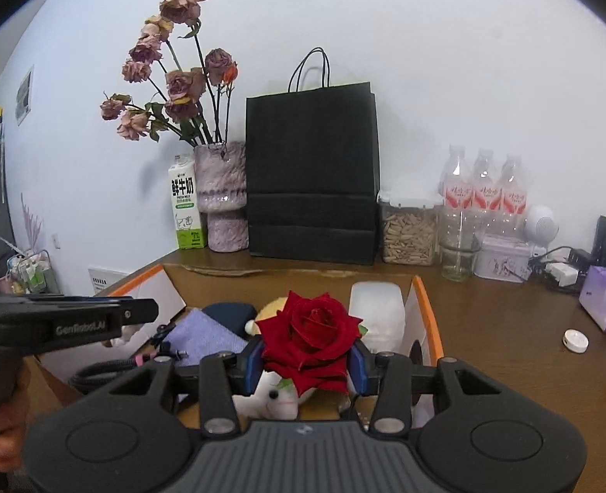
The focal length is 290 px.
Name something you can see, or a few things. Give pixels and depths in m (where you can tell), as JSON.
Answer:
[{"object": "red rose", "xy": [310, 334], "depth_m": 0.123}, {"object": "tin", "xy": [503, 258], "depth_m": 0.419}, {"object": "glass", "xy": [458, 253]}, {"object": "small white round case", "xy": [575, 341]}, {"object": "purple pack", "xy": [599, 297]}, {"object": "purple cloth", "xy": [206, 336], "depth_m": 0.263}]

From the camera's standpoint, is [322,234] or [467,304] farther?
[322,234]

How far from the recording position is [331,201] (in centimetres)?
52.2

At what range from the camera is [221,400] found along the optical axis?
0.209 ft

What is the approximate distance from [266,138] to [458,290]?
0.441m

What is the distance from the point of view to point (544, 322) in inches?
11.36

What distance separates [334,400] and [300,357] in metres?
0.137

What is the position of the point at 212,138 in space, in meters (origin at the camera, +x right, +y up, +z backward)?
(-0.194, 0.237, -0.574)

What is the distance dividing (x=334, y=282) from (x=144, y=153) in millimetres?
798

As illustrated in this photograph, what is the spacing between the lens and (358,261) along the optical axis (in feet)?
1.736

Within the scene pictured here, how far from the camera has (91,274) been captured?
3.622 feet

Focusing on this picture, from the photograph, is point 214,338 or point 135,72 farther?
point 135,72

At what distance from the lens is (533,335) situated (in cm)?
26.8

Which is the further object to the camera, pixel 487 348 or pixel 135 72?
pixel 135 72

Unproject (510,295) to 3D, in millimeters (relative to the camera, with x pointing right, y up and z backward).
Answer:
(334, -71, -371)

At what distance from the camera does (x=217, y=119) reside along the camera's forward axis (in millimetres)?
533

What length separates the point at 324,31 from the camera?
51.9 cm

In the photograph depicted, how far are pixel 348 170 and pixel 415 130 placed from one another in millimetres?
190
